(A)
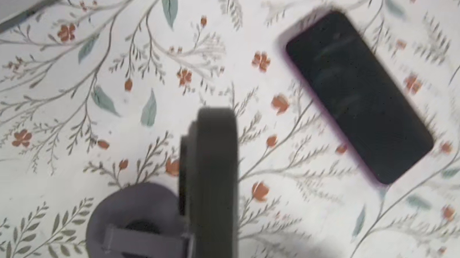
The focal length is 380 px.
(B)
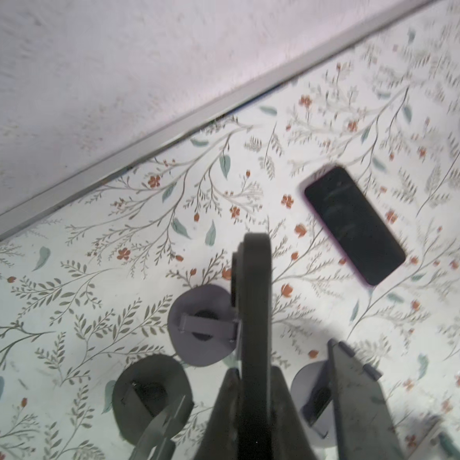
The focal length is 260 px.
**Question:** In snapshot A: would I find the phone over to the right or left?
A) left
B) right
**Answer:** B

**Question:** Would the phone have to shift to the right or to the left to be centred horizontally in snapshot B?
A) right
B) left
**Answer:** B

